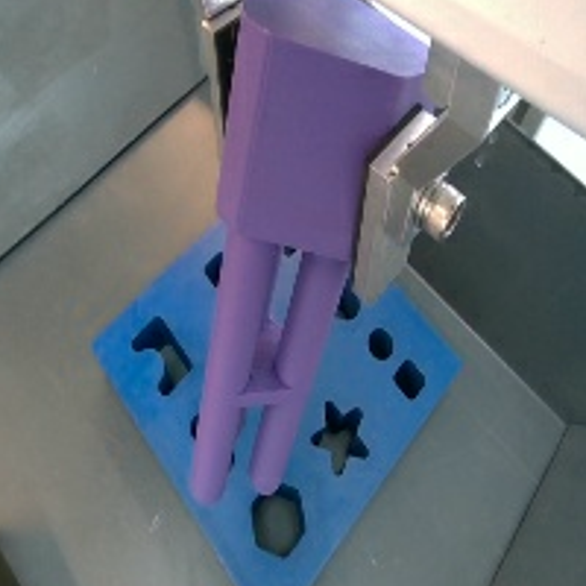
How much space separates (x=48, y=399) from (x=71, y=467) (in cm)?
5.5

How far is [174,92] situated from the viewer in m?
0.54

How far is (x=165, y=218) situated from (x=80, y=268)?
95 mm

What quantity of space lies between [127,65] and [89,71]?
0.04 m

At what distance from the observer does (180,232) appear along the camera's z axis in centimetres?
48.8

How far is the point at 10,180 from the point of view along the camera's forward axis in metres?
0.46

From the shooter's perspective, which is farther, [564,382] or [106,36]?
[106,36]

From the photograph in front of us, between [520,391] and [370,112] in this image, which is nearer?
[370,112]

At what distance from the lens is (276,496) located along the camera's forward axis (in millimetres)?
398

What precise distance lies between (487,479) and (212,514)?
249mm

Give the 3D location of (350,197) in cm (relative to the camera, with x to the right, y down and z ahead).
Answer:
(1.5, -1.9, 12.0)

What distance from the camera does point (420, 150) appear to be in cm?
10.5

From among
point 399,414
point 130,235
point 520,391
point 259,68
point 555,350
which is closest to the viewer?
point 259,68

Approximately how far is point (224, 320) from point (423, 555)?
12.65 inches

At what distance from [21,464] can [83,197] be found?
0.22m

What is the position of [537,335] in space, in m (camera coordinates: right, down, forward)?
(0.225, 0.029, 0.423)

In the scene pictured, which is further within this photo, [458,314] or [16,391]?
[458,314]

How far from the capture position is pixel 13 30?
448 millimetres

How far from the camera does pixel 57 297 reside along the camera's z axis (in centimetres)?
45.3

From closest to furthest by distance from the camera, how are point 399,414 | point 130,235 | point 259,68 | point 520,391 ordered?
point 259,68 → point 399,414 → point 520,391 → point 130,235

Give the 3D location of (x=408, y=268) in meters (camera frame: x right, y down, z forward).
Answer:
(0.123, -0.020, 0.488)

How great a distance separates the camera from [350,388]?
387mm

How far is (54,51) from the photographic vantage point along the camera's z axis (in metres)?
0.47
